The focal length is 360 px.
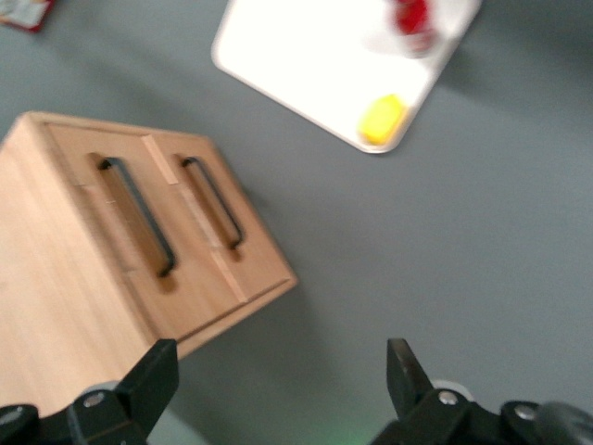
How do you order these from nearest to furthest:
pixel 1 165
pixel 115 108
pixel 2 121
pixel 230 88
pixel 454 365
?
1. pixel 1 165
2. pixel 454 365
3. pixel 230 88
4. pixel 115 108
5. pixel 2 121

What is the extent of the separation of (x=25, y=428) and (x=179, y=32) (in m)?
0.761

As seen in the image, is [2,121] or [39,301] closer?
[39,301]

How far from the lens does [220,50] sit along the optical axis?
66.4 cm

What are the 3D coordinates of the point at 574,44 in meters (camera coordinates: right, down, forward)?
(0.350, -0.229, 0.452)

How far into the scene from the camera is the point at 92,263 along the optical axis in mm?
380

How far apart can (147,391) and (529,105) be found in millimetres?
558

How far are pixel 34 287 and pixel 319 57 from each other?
52.5 centimetres

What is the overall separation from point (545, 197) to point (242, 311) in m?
0.454

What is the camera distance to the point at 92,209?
15.74 inches

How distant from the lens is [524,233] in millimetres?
507

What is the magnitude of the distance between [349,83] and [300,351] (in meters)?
0.495

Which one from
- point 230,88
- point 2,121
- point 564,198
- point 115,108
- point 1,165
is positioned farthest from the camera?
point 2,121

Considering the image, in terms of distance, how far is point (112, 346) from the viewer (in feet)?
1.257

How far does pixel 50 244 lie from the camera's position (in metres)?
0.404

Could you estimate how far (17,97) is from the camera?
0.937 m

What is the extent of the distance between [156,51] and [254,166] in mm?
328

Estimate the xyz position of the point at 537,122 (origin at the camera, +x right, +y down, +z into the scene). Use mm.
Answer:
(322, -136, 480)

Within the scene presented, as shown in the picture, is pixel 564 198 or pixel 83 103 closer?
pixel 564 198

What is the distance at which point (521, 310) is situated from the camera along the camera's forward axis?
52.3 centimetres

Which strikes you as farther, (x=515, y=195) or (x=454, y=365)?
(x=454, y=365)

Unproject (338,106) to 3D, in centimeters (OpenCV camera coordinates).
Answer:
(6.2, -19.3, 58.8)

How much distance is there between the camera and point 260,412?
2.476 feet
